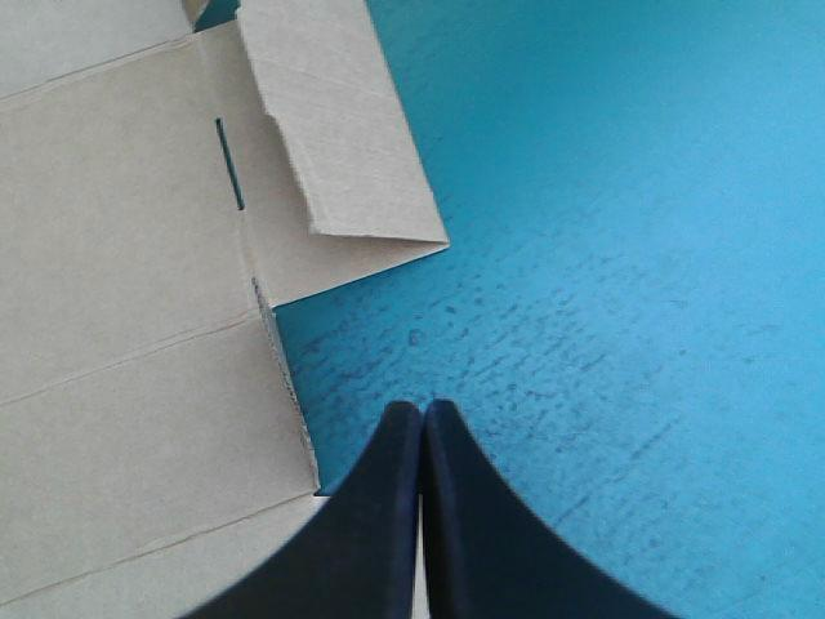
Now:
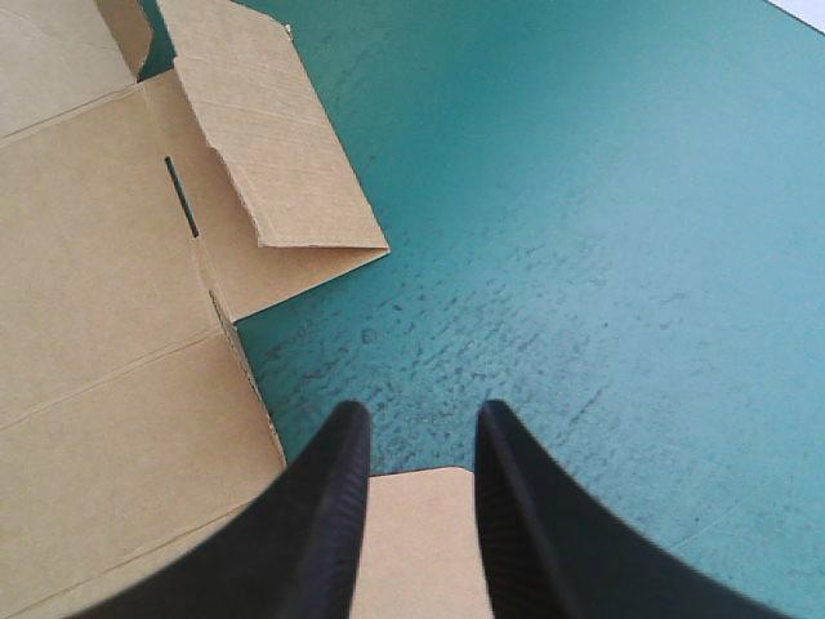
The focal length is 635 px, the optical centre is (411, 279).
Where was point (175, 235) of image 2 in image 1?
[219, 205]
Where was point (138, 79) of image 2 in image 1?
[195, 28]
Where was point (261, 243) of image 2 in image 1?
[313, 229]
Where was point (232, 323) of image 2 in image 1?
[272, 308]
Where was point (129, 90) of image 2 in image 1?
[184, 41]
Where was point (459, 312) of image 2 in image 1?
[518, 322]
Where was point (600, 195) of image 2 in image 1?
[690, 204]
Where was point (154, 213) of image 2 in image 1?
[197, 181]
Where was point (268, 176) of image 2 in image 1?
[326, 153]
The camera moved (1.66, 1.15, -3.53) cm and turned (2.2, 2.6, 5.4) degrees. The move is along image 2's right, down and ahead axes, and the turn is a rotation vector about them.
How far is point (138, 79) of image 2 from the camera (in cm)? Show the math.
Same point in image 1: (195, 28)
Lens distortion: small
With the camera's turn undone = (195, 28) rotated by (-2.2, -2.6, -5.4) degrees = (144, 74)
Shift in x = 144 - 138 = 6 px, too small to triangulate
Estimated depth ~ 42.4 cm
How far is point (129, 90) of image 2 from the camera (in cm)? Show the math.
Same point in image 1: (184, 41)
Lens distortion: small
With the camera's turn undone = (184, 41) rotated by (-2.2, -2.6, -5.4) degrees = (134, 88)
Shift in x = 134 - 129 = 5 px, too small to triangulate
Estimated depth ~ 42.2 cm
